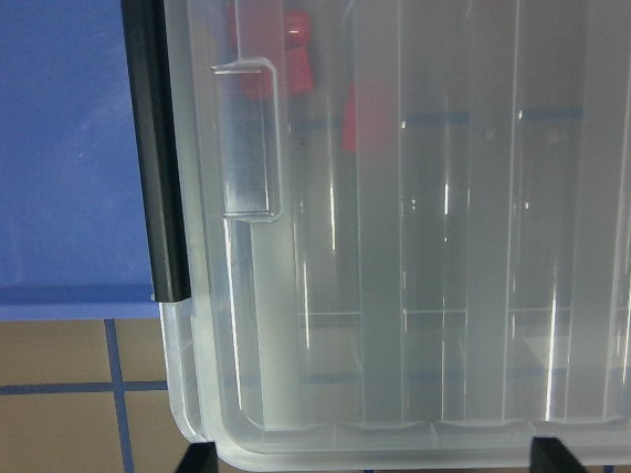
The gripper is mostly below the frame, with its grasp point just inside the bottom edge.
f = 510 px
(1) right shift needed to reach the black handle at (155, 163)?
(A) Yes
(B) No
Solution: B
(2) Teleop check — nudging the hand 300 mm forward, would it still be short of the black handle at (155, 163)?
(A) No
(B) Yes
Solution: A
(3) Compute the up-down displacement of the black handle at (155, 163) from the gripper's pointing axis in the tool frame.
(A) 99 mm up
(B) 99 mm down
Solution: A
